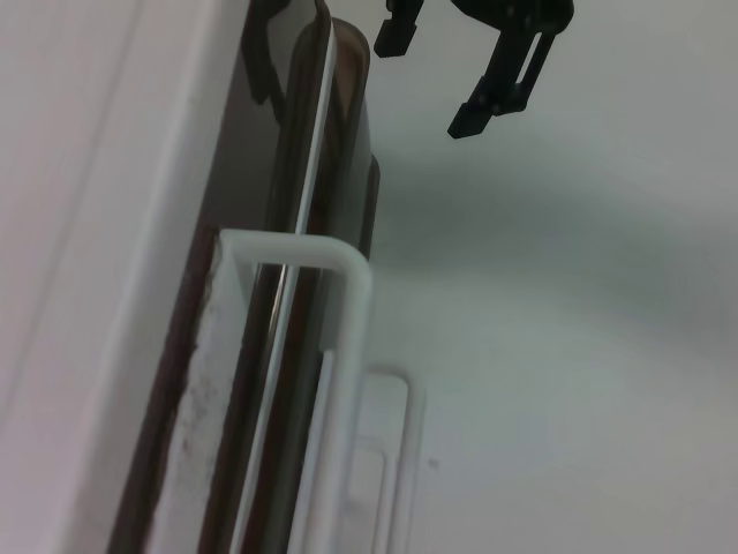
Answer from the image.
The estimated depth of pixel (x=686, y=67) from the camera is 45.6 cm.
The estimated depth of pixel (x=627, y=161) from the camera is 43.9 cm.
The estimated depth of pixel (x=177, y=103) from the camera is 11.7 cm.
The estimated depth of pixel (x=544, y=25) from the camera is 31.0 cm.
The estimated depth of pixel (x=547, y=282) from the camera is 41.8 cm.
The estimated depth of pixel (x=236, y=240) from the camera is 15.5 cm.
